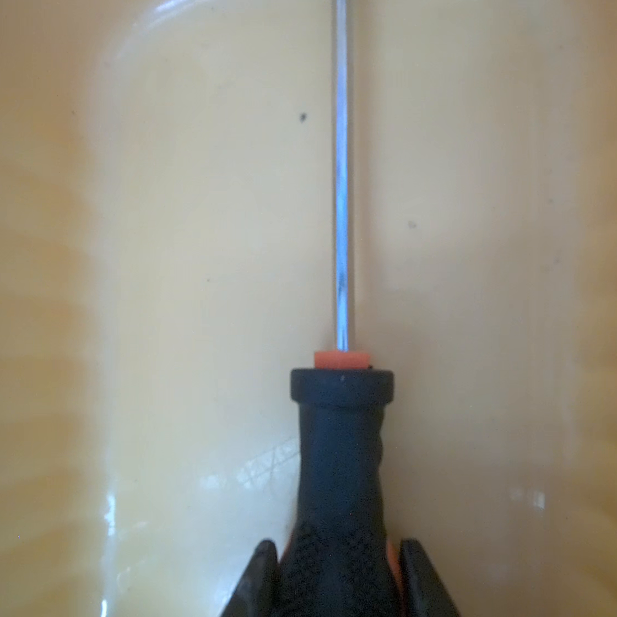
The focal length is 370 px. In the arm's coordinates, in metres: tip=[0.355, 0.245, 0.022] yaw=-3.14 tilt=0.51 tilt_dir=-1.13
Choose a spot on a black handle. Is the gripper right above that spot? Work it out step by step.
Black handle: pixel (337, 609)
Going straight down, the gripper lands at: (337, 556)
Offset right in the picture ≈ 0.004 m
Offset up in the picture ≈ 0.000 m
Picture right, in the arm's axes = (cos(yaw), sin(yaw)) = (cos(-3.14), sin(-3.14)) = (-1.000, -0.002)
Picture up, in the arm's axes = (-sin(yaw), cos(yaw)) = (0.002, -1.000)
Move = offset right × picture right + offset up × picture up = 0.004 × (-1.000, -0.002) + 0.000 × (0.002, -1.000) = (-0.004, 0.000) m
Target = tip + move = (0.355, 0.245) + (-0.004, 0.000) = (0.351, 0.245) m
Length of the move = √((-0.004)² + 0.000²) = 0.004 m
Lined up (within 0.02 m)? 0.004 < 0.02, so yes
